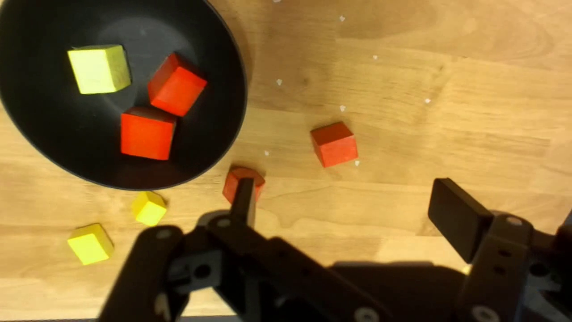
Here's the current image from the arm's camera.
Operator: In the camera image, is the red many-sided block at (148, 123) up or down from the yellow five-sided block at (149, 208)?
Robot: Up.
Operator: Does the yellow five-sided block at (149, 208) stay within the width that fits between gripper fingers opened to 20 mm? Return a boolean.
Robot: False
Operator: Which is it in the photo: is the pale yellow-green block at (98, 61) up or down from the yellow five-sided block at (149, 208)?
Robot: Up.
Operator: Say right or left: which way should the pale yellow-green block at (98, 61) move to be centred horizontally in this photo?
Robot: Right.
